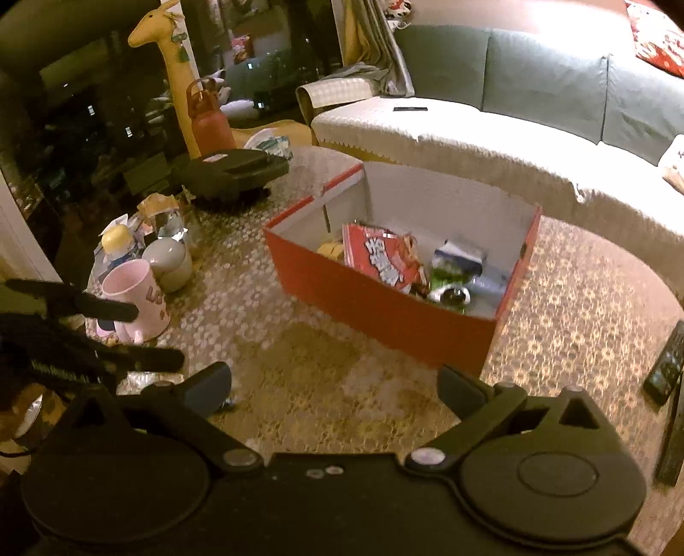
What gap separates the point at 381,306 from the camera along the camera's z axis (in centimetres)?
29.0

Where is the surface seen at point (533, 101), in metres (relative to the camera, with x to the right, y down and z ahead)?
(0.907, -0.868, 1.056)

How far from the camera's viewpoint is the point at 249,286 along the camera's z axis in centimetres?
45.5

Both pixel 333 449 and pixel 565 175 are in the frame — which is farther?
pixel 565 175

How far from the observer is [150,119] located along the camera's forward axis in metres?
2.070

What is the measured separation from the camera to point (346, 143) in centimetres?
134.8

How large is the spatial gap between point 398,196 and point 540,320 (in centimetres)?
26.5

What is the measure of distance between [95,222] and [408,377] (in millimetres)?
2758

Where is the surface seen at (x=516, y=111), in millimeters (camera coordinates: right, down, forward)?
(852, -846, 1147)

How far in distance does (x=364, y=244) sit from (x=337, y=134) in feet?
3.939

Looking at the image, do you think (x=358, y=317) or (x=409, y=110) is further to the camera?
(x=409, y=110)

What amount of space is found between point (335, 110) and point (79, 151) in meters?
2.171

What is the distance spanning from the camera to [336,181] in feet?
1.396

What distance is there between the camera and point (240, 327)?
398 millimetres

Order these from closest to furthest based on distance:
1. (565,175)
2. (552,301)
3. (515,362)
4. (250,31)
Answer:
(515,362)
(552,301)
(565,175)
(250,31)

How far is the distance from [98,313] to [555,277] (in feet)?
1.714

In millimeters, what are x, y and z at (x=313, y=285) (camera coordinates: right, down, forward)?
(-25, -7, 357)

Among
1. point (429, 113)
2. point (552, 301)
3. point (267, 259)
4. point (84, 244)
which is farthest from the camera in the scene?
point (84, 244)

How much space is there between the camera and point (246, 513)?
0.042m

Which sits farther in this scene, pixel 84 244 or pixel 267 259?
pixel 84 244

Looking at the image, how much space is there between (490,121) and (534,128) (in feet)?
0.667

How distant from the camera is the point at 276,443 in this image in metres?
0.279

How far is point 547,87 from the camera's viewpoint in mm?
966
